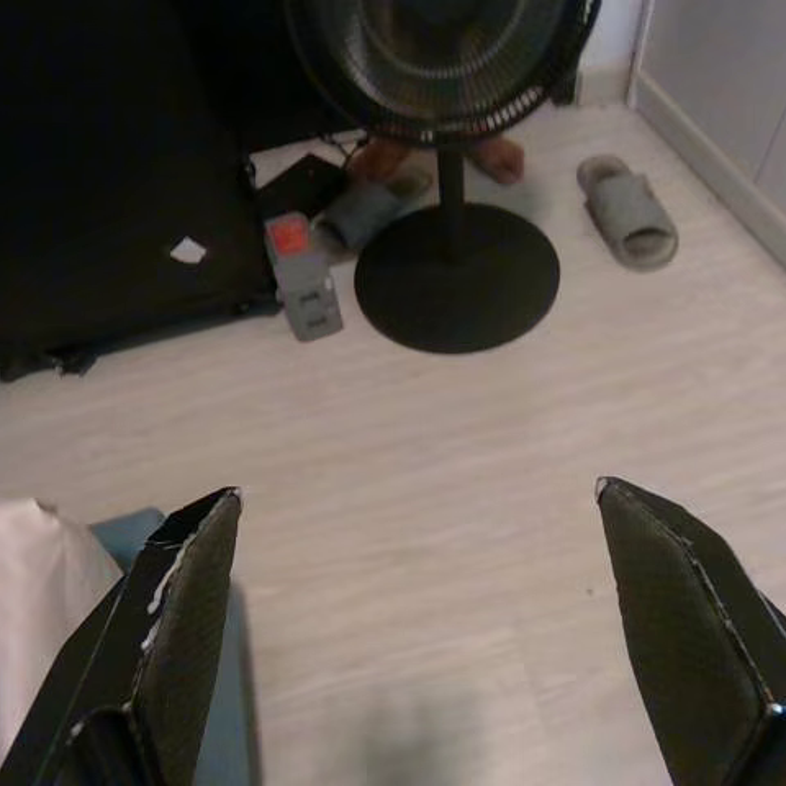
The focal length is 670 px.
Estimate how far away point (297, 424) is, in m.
0.96
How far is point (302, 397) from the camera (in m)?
0.99
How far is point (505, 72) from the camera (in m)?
0.76
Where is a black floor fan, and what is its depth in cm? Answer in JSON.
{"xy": [438, 74], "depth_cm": 75.1}
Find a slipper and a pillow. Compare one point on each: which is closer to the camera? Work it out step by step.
Slipper: at (641, 236), depth ≈ 105.8 cm
Pillow: at (15, 577), depth ≈ 36.8 cm
Depths: 36.8 < 105.8
Answer: pillow
